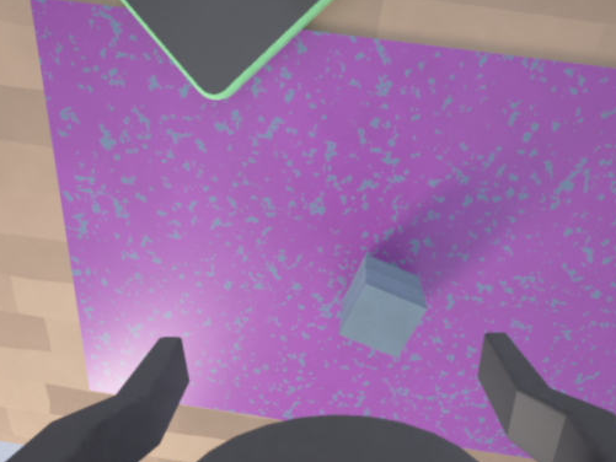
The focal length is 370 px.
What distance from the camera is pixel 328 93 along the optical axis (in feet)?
0.540

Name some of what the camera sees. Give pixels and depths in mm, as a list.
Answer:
- block (381, 306): 166 mm

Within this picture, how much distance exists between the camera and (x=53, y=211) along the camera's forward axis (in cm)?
21.1

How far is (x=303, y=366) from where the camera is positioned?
0.224 m

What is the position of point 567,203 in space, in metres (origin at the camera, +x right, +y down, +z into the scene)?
(0.122, -0.013, 0.166)

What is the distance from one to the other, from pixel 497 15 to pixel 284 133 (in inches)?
4.00

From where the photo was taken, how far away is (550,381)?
0.665ft

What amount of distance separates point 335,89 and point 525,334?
0.162 meters

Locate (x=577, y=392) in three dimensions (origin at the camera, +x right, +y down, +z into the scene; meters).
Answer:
(0.153, 0.092, 0.203)

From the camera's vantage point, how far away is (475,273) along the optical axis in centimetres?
18.5

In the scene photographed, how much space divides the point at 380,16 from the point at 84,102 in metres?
0.142

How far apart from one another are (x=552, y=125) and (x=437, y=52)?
6.0 cm

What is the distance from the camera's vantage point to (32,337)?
0.247 meters

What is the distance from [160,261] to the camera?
21.0cm

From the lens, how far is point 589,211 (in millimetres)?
165
